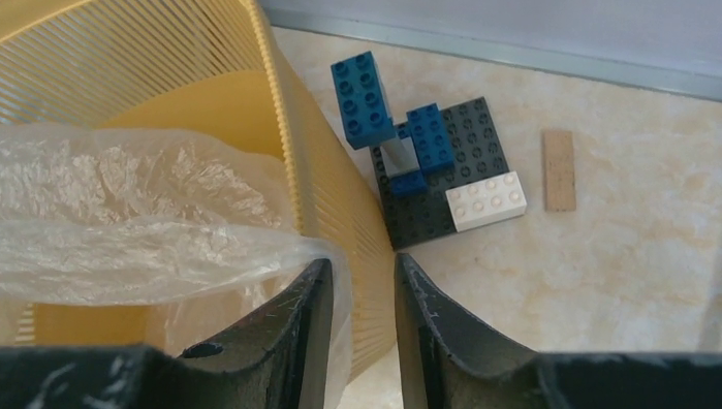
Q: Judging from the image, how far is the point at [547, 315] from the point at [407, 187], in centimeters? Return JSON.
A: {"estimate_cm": 17.2}
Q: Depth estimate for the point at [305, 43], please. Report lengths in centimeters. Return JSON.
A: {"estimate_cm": 53.5}
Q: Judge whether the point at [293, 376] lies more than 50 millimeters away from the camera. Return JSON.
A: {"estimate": true}
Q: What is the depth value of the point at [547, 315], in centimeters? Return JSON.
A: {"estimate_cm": 39.4}
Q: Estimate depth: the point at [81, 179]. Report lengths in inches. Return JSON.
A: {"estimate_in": 8.5}
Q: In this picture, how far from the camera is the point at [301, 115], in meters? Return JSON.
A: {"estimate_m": 0.191}
